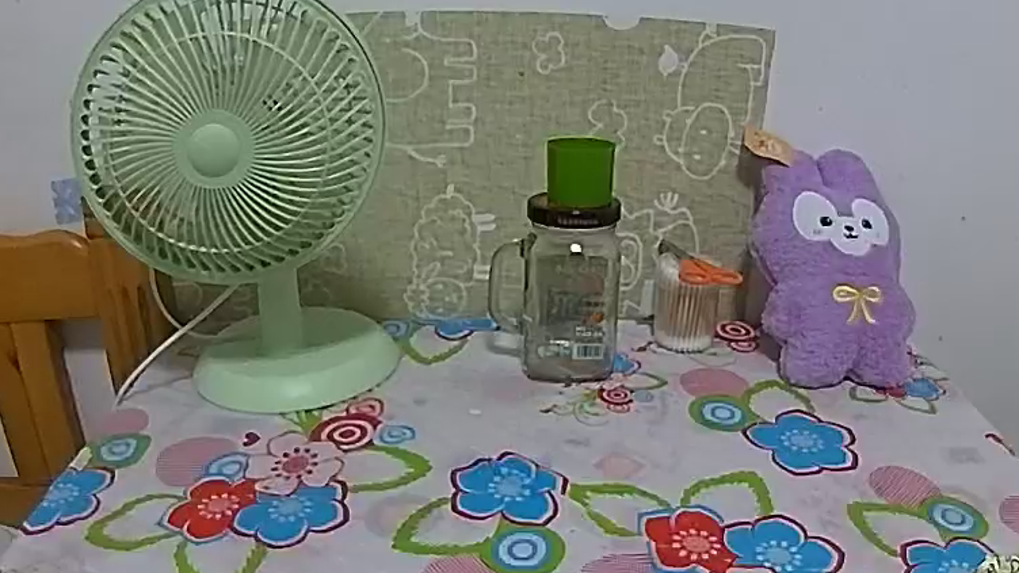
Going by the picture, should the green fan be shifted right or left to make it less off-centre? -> Right
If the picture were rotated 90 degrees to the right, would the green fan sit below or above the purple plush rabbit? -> Above
